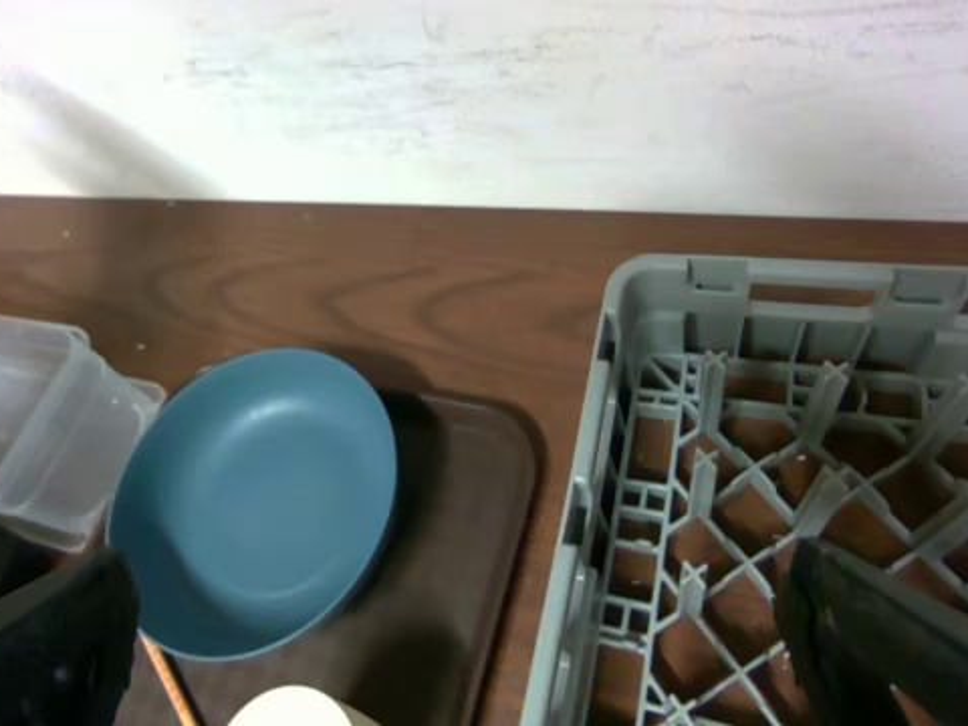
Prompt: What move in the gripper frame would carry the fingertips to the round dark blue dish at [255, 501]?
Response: left: 5.4 inches, down: 8.2 inches, forward: 11.9 inches

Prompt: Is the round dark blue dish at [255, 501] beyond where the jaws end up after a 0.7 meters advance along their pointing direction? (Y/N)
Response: N

